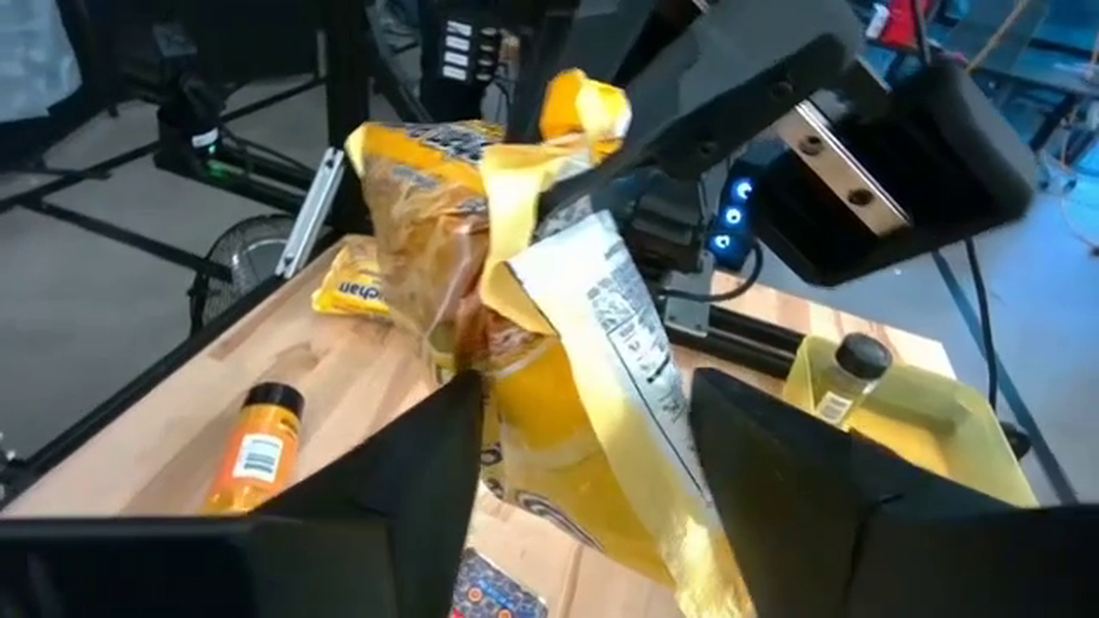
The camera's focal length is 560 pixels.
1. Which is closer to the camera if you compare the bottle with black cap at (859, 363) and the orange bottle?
the orange bottle
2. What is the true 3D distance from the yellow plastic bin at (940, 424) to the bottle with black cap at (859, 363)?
175 mm
